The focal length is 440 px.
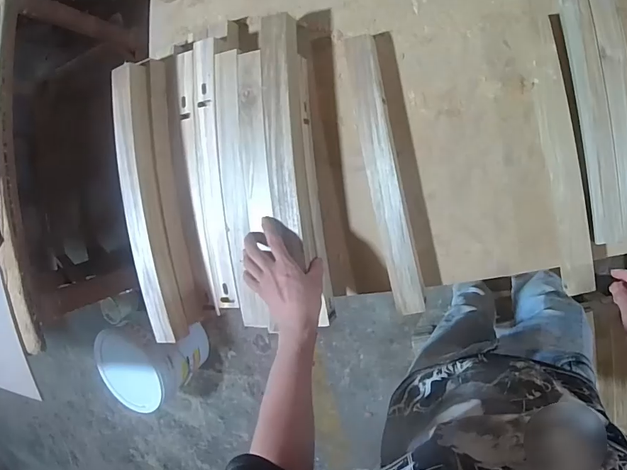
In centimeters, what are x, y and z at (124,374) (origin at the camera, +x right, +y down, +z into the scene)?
(-68.5, 48.9, 137.5)

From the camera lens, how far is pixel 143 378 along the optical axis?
1.346m

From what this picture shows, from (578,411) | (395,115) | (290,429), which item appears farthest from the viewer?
(395,115)

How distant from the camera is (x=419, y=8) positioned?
63.5 cm

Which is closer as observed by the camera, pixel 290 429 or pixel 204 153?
pixel 290 429

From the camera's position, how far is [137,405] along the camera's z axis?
1393mm

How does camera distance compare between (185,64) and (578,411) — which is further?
(185,64)

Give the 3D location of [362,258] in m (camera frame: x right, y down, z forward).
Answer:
(0.083, 0.040, 0.737)

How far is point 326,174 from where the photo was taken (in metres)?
0.730

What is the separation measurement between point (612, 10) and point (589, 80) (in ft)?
0.423

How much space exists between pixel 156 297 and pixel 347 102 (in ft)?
1.453

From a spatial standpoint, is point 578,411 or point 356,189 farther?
point 356,189

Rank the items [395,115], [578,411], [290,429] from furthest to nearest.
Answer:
[395,115] > [290,429] > [578,411]

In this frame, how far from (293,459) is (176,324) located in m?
0.309

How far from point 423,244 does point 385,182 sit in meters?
0.119

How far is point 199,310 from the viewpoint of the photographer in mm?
739

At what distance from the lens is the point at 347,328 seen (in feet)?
4.919

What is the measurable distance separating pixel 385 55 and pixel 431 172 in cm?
20.9

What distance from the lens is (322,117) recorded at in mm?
713

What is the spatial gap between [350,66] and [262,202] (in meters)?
0.253

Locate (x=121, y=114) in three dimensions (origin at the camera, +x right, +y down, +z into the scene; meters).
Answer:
(-0.326, -0.176, 0.650)

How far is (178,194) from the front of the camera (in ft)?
2.366

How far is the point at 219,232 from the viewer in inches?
28.17
